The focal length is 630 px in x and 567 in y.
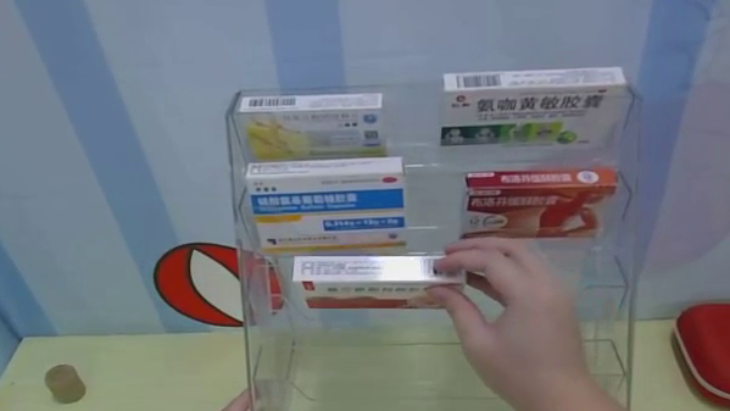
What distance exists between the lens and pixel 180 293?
68.5cm

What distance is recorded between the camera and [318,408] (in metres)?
0.625

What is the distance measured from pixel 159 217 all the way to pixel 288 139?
0.618ft

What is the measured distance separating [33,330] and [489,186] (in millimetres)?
561

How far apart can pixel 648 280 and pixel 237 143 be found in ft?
1.467

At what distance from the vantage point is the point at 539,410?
0.403m

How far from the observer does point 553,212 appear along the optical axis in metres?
0.501

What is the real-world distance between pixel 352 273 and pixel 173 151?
0.217m

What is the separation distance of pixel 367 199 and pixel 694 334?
1.299 ft

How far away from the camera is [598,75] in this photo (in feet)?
1.545

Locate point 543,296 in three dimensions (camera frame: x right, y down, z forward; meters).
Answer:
(0.117, 0.066, 0.407)

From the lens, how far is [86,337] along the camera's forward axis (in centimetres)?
72.0

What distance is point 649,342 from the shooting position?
2.179 ft

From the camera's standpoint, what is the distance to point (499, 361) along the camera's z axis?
412mm

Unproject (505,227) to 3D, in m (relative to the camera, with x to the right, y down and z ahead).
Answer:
(0.115, 0.020, 0.518)

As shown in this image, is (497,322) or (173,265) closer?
(497,322)

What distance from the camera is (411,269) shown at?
0.465 meters

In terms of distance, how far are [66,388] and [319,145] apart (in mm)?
399

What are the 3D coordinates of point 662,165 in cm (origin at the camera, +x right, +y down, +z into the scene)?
(27.2, -4.0, 58.7)
